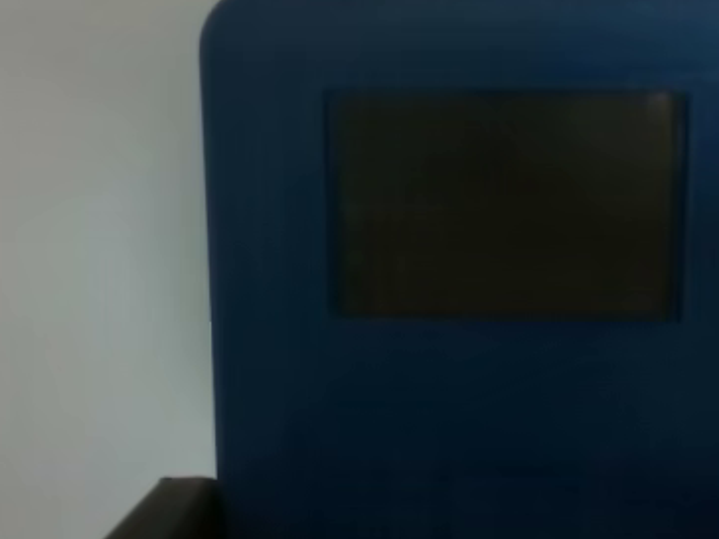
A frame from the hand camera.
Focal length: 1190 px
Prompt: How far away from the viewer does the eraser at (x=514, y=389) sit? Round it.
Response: 4 inches

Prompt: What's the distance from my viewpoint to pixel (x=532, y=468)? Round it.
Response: 4 inches

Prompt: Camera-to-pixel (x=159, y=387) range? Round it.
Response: 9 inches

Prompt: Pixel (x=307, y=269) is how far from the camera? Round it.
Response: 4 inches

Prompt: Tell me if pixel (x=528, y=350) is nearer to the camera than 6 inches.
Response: yes

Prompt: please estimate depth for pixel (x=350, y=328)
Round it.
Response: 4 inches

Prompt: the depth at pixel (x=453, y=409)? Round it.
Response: 4 inches

